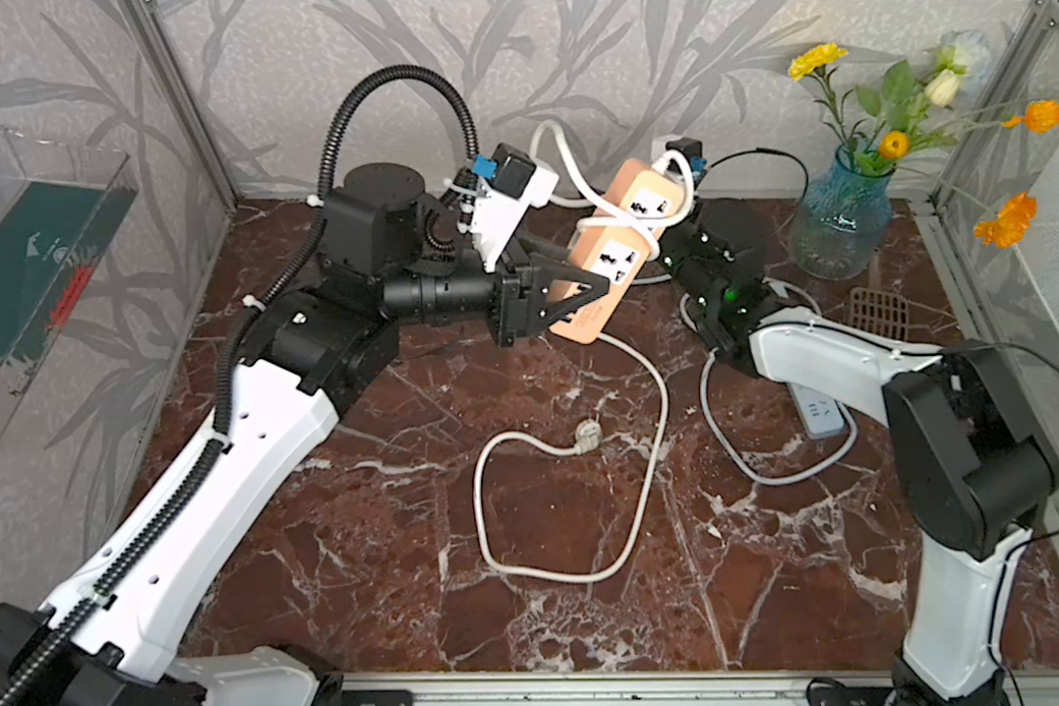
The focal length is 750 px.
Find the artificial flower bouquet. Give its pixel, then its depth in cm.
(881, 128), 101.8 cm
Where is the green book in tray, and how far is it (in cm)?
(12, 291), 68.6 cm
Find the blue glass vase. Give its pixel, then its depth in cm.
(841, 220), 104.8 cm
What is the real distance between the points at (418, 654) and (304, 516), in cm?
21.5
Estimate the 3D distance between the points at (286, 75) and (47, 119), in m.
0.32
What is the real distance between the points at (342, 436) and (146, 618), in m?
0.57
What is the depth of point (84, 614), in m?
0.39
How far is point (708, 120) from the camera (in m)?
1.17
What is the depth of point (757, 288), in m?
0.76
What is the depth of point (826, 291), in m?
1.13
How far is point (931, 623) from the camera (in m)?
0.62
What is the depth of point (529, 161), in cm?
56.8
